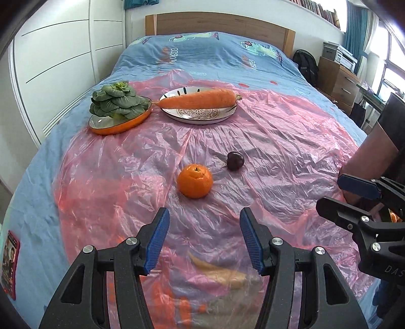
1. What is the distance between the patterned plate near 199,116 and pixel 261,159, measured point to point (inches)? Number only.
6.2
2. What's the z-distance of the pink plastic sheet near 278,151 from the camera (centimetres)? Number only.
25.4
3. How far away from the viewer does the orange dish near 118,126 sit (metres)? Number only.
0.275
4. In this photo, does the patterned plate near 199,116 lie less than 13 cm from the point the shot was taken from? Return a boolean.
false
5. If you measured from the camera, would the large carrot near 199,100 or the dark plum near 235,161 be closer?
dark plum
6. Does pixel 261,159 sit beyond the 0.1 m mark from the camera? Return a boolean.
true
